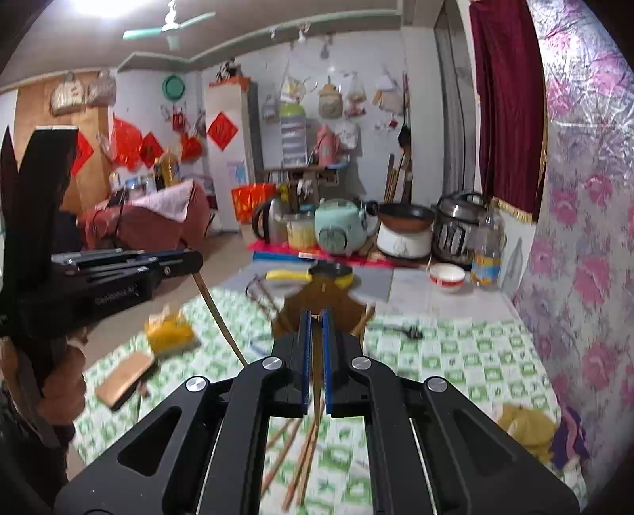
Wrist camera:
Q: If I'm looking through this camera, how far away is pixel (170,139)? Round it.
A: 92in
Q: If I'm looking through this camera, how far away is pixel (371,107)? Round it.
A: 81in
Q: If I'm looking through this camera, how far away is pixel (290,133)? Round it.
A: 81in
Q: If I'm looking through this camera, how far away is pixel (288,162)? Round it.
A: 86in
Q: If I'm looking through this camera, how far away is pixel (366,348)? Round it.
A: 19in
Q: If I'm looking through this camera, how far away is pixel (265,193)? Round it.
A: 80in
